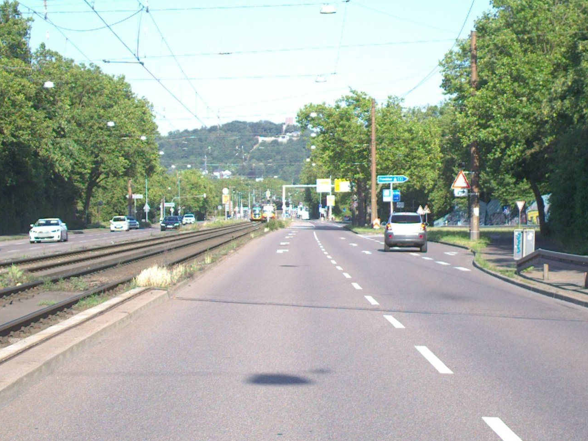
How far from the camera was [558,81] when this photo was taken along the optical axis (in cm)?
7904

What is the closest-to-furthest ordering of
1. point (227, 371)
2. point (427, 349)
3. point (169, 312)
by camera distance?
point (227, 371), point (427, 349), point (169, 312)

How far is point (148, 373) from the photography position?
1408 centimetres

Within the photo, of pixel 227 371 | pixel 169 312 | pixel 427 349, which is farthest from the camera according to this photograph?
pixel 169 312

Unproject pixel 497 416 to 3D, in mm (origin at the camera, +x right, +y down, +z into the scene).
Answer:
(1512, 1442, 11562)

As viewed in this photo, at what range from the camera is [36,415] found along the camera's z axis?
1103cm

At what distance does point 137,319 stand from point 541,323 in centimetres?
600

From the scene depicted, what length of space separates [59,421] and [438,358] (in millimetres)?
6063

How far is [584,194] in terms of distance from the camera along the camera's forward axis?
59.6 m

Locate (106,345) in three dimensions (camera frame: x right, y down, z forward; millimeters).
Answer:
(-2000, 1325, 16698)

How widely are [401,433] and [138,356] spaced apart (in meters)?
5.67

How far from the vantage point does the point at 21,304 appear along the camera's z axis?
25.0 meters

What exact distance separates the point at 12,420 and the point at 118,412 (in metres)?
0.85

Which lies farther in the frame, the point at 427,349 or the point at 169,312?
the point at 169,312

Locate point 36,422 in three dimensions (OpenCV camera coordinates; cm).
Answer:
(-175, 137, 1068)

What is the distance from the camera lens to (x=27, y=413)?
11217 millimetres

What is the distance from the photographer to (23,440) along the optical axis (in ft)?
32.5

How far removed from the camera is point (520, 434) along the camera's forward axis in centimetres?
1063

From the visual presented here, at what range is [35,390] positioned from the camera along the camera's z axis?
12.2 meters

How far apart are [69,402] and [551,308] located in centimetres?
1525

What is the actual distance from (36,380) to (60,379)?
105cm
